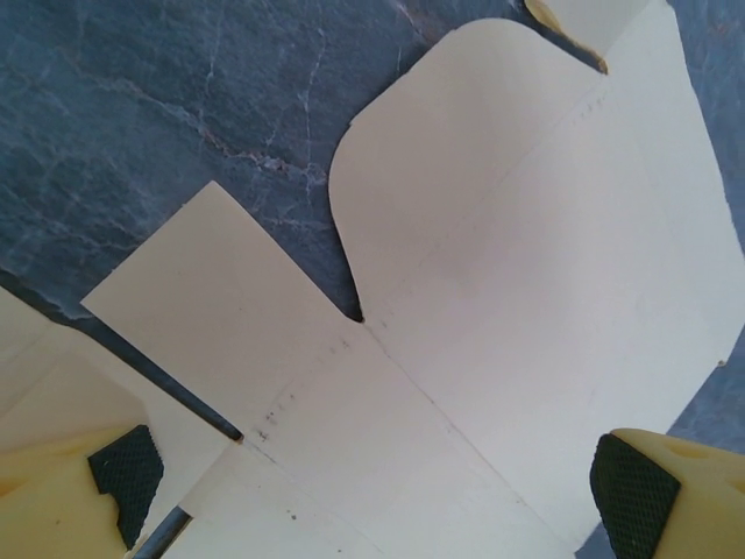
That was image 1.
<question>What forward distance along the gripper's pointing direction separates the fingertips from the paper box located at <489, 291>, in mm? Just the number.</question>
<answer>58</answer>
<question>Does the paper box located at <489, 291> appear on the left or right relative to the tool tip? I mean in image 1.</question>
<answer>right</answer>
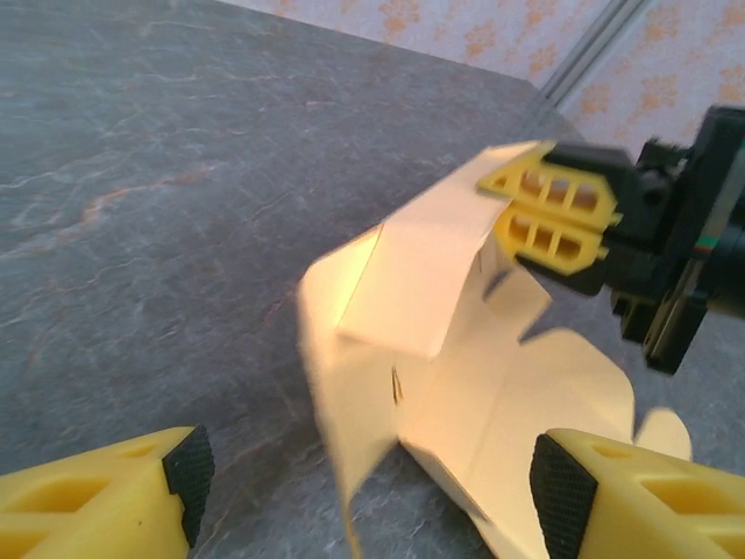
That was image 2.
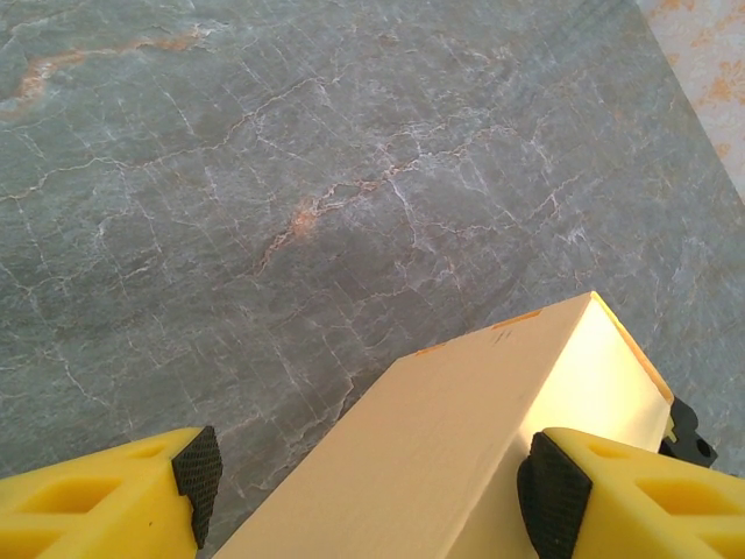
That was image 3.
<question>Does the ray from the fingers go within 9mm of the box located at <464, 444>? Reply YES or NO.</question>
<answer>NO</answer>
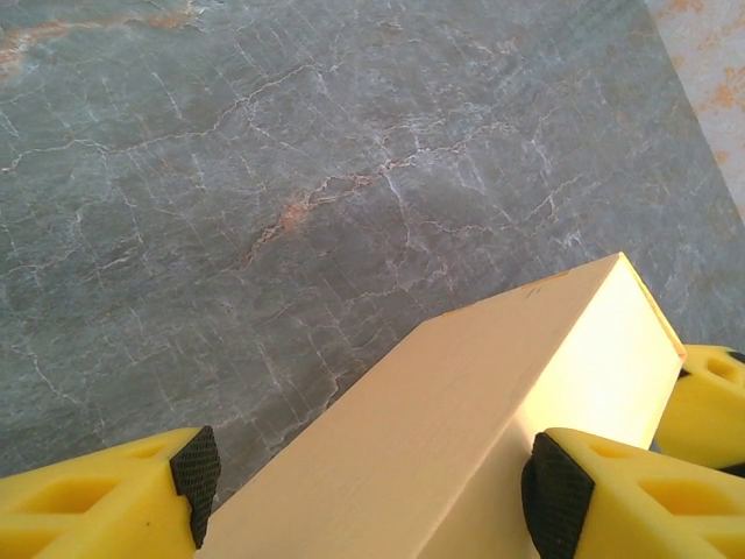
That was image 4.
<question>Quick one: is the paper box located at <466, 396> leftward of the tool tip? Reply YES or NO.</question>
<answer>NO</answer>
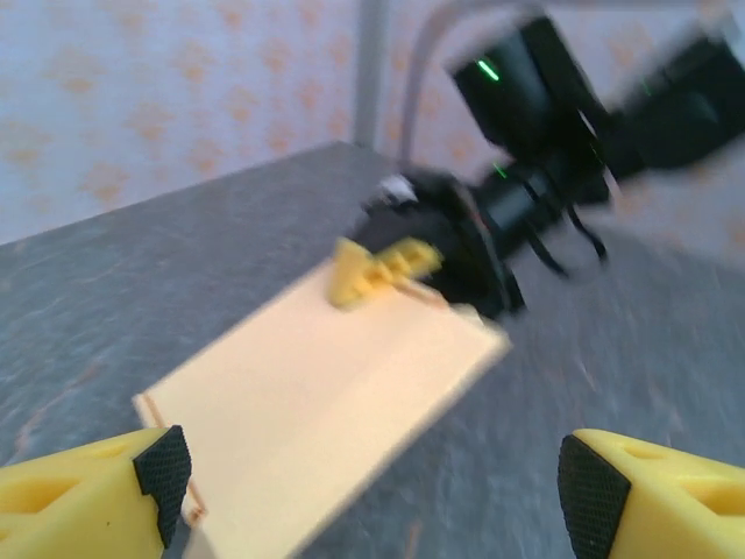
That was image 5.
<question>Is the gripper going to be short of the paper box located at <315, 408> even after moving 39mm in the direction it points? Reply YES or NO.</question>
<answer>YES</answer>
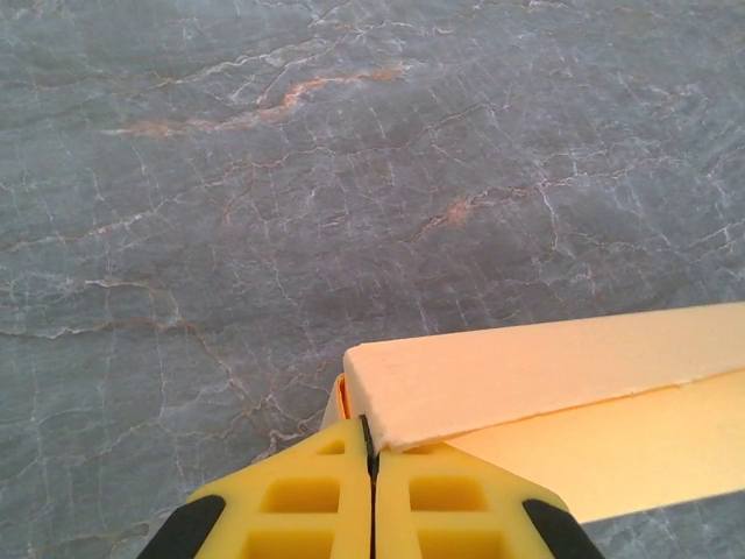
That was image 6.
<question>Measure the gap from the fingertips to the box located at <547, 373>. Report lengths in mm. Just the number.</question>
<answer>43</answer>
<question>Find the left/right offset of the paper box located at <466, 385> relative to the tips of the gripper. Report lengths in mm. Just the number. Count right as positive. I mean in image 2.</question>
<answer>+56</answer>
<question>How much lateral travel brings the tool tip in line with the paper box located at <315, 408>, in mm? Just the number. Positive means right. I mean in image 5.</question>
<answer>-27</answer>
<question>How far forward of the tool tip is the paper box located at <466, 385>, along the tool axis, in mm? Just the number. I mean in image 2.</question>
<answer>151</answer>
